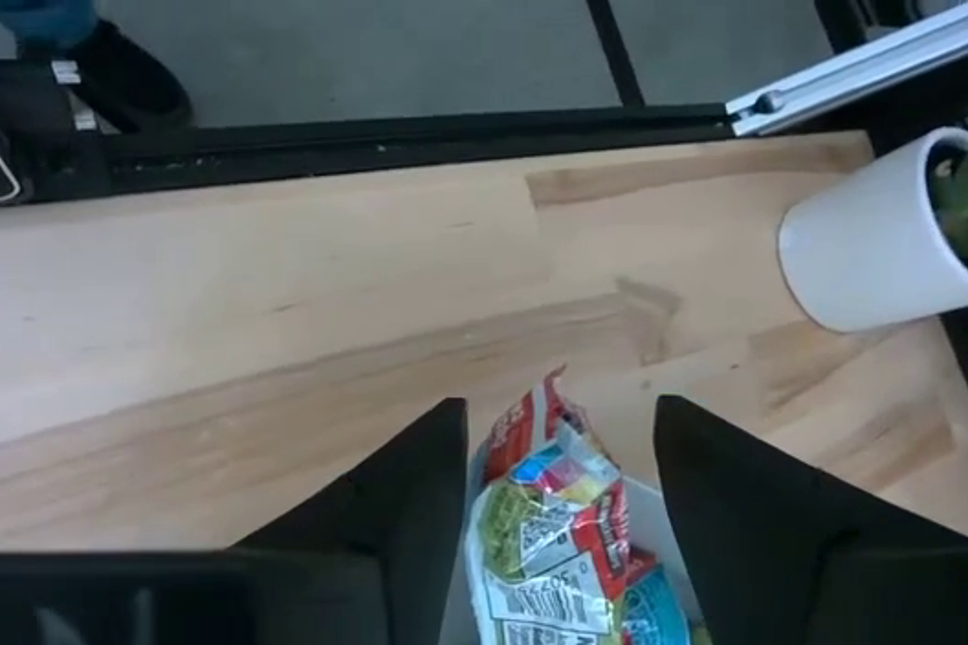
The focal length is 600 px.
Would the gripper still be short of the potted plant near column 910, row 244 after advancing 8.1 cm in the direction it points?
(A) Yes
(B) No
(A) Yes

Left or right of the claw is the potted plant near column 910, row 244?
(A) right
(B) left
(A) right

